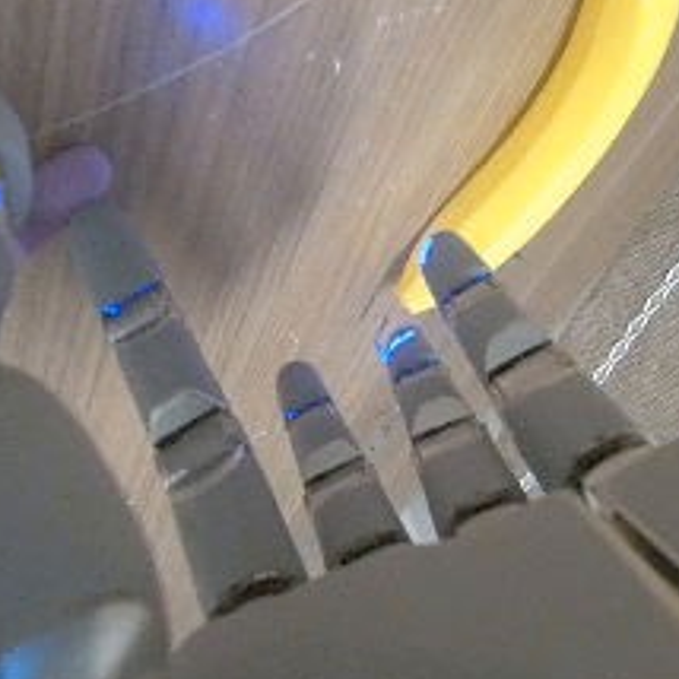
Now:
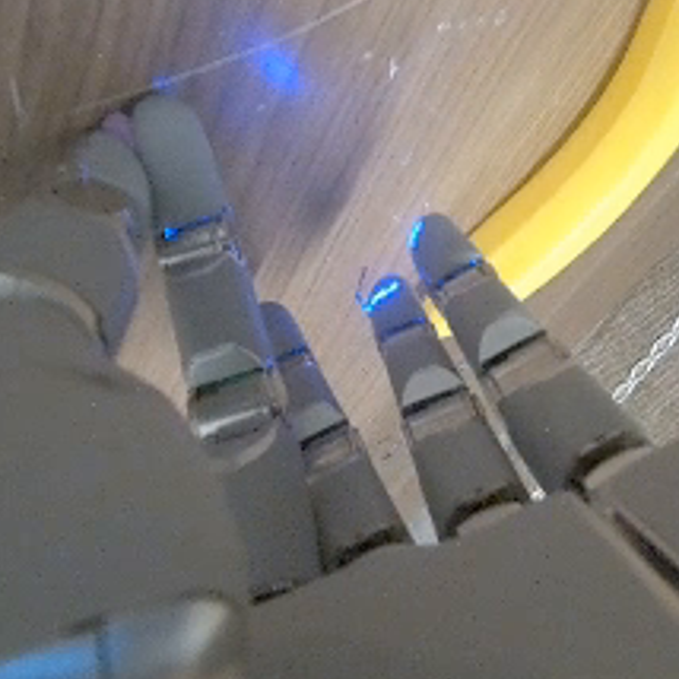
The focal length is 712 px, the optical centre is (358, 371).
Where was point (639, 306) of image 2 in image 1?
[620, 260]
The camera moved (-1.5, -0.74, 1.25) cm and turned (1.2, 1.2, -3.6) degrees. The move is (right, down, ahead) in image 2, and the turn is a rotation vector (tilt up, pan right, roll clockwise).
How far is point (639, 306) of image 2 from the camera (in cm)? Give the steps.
Match in image 1: (620, 260)
Lens distortion: small, but non-square pixels can throw off triangulation
Estimated depth ~ 43.8 cm
